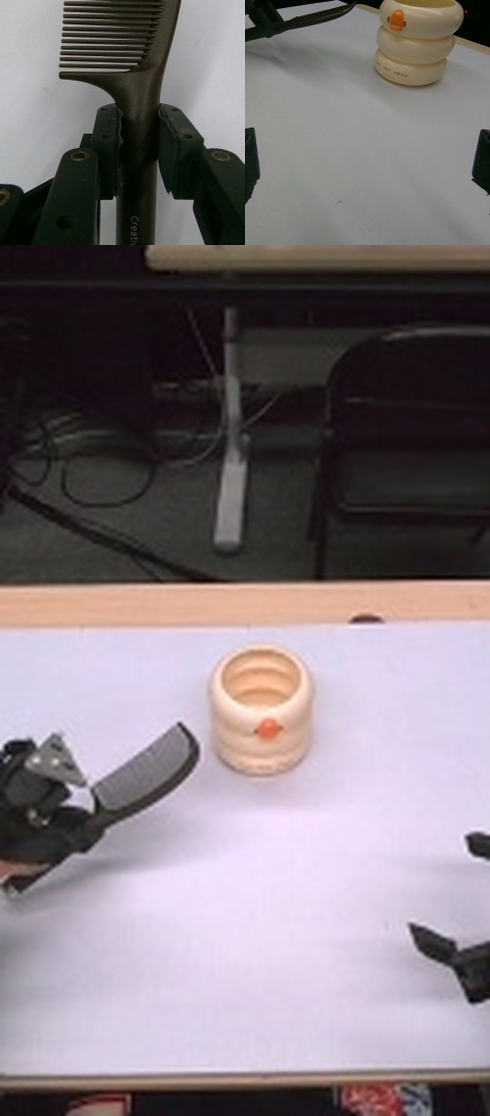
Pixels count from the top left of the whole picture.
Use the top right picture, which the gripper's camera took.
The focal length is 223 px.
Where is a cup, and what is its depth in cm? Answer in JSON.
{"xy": [416, 43], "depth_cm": 26.4}
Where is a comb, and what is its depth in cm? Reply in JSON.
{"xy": [299, 22], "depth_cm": 30.6}
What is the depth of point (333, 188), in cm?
18.3
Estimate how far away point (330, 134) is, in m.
0.232
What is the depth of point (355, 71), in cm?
33.4
